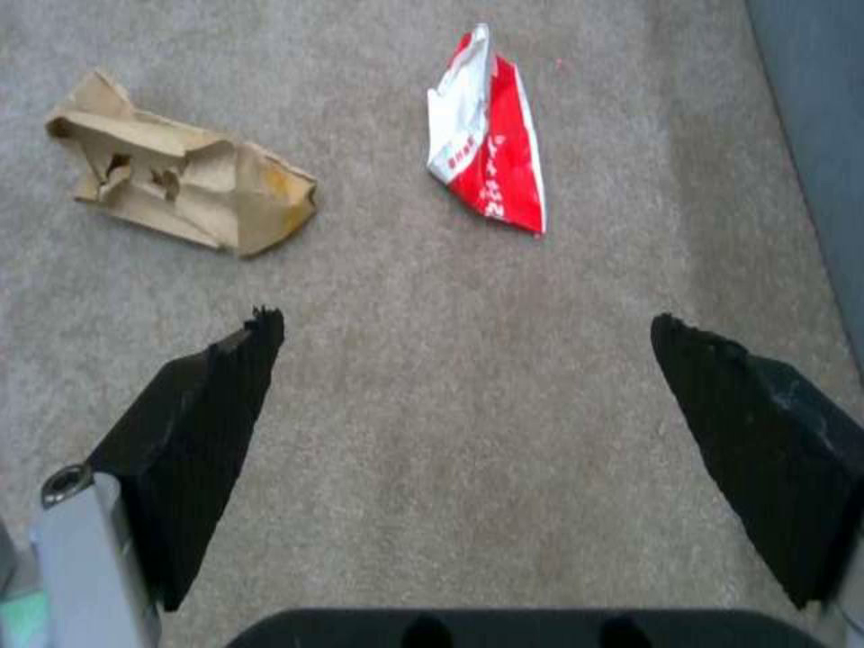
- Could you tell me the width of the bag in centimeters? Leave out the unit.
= 7.8
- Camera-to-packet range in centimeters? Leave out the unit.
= 36.2
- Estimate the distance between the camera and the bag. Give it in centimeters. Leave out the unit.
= 31.2
